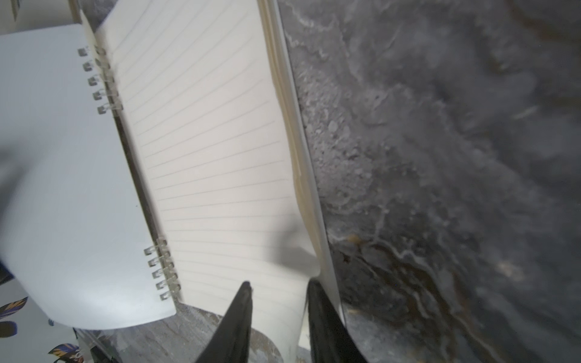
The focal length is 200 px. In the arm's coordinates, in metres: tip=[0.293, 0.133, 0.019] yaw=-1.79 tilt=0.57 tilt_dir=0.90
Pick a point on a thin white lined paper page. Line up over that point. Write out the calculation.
Thin white lined paper page: pixel (188, 58)
Going straight down, the gripper lands at: (296, 276)
Gap right in the picture: about -0.059 m
Gap up in the picture: about 0.103 m
Picture right, in the arm's axes = (cos(yaw), sin(yaw)) = (cos(-1.79), sin(-1.79)) = (-0.217, -0.976)
Picture up, in the arm's axes = (-sin(yaw), cos(yaw)) = (0.976, -0.217)
Move = gap right * picture right + gap up * picture up = -0.059 * (-0.217, -0.976) + 0.103 * (0.976, -0.217) = (0.113, 0.035) m
Target = tip + move = (0.293, 0.133) + (0.113, 0.035) = (0.406, 0.168) m
Distance to move = sqrt(0.113^2 + 0.035^2) = 0.118 m
Lined up before moving (within 0.02 m)? 0.118 >= 0.02, so no
